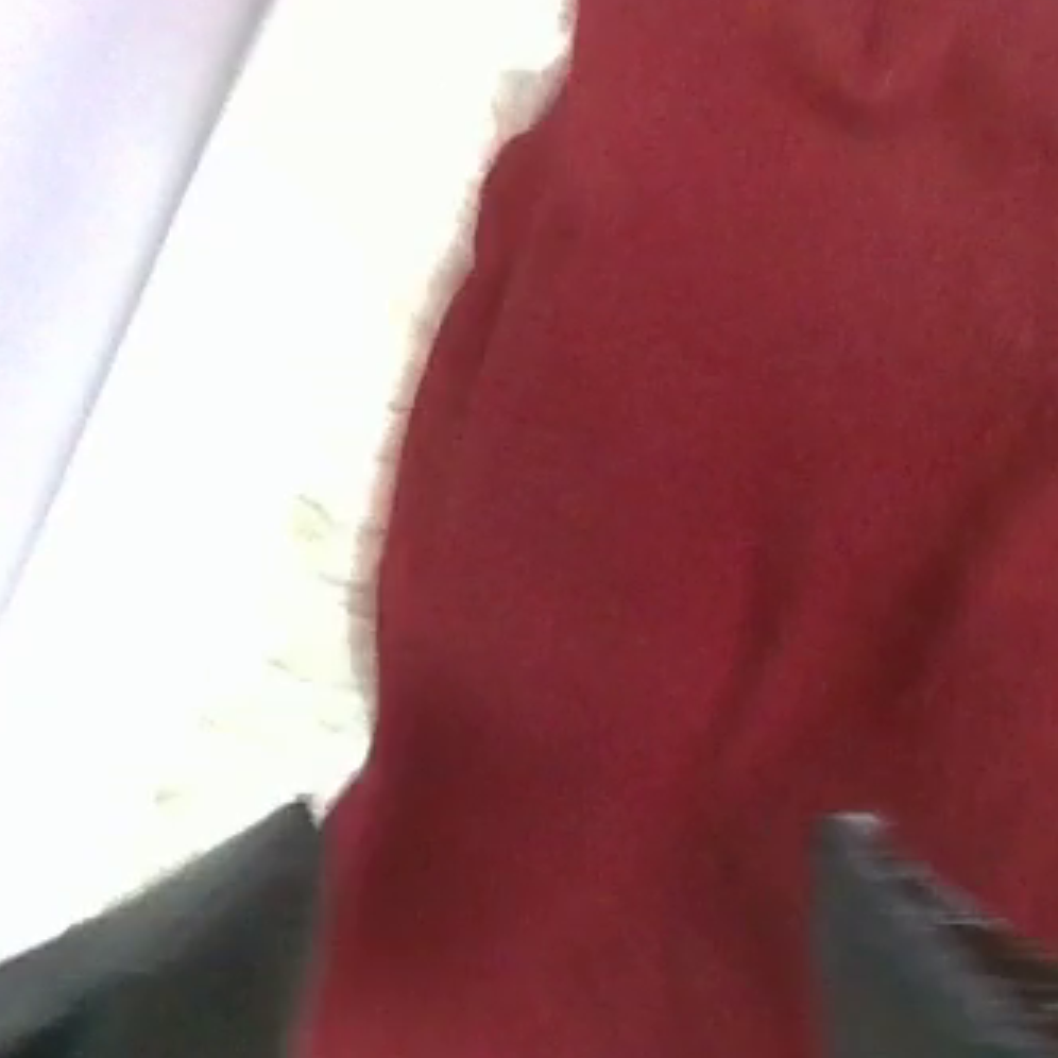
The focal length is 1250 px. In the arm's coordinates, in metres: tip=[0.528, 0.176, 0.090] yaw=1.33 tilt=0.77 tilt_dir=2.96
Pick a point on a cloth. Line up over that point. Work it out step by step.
Cloth: at (1040, 425)
Spot straight below the gripper: (598, 761)
Gap right in the image ≈ 0.069 m
Gap up in the image ≈ 0.056 m
Image right, in the arm's axes = (cos(yaw), sin(yaw)) = (cos(1.33), sin(1.33)) = (0.238, 0.971)
Image up, in the arm's axes = (-sin(yaw), cos(yaw)) = (-0.971, 0.238)
Move = gap right × image right + gap up × image up = 0.069 × (0.238, 0.971) + 0.056 × (-0.971, 0.238) = (-0.038, 0.080) m
Goal = tip + move = (0.528, 0.176) + (-0.038, 0.080) = (0.490, 0.256) m
Length of the move = √((-0.038)² + 0.080²) = 0.089 m
Already lined up (within 0.02 m)? 0.089 ≥ 0.02, so no
